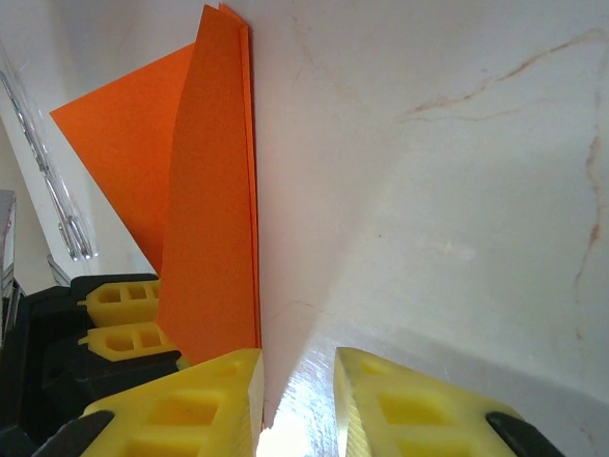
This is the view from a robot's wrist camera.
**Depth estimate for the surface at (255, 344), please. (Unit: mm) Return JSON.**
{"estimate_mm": 184}

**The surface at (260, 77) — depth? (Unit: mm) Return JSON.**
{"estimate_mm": 131}

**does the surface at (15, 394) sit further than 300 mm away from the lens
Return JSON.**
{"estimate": false}

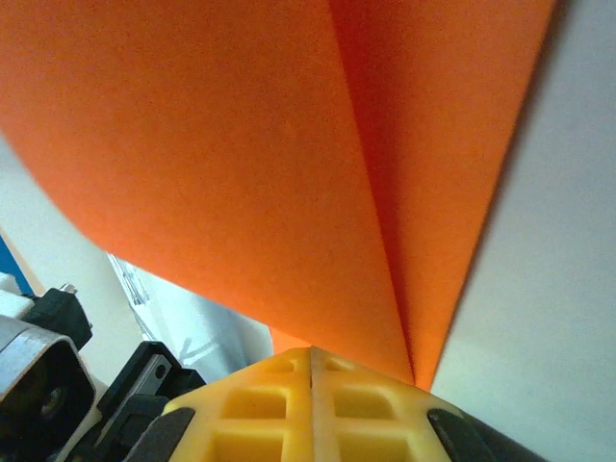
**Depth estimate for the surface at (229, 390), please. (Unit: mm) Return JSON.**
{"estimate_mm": 70}

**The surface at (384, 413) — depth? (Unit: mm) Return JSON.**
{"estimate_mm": 71}

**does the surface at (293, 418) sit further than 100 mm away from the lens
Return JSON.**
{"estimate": false}

